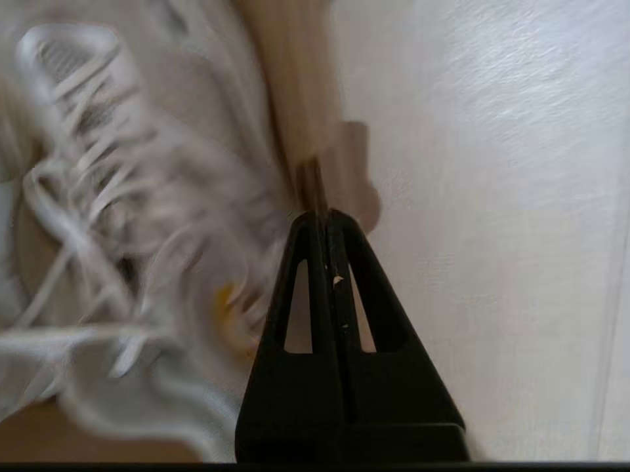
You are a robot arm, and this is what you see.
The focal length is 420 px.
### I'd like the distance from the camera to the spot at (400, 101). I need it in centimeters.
About 22.7 centimeters

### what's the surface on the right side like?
It's a pale, whitish, slightly glossy surface with light reflecting off it.

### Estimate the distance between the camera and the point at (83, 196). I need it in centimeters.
About 18.4 centimeters

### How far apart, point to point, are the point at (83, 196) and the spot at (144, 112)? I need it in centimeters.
About 4.7 centimeters

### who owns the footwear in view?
can't tell from a photo

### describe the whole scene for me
A black gripper with slotted, tapering fingers points up from the bottom of the frame. To its left is blurry off-white lace-up footwear with a tan-brown strip running alongside it, and the right side is a pale, shiny surface. The picture is soft from motion blur or poor focus.

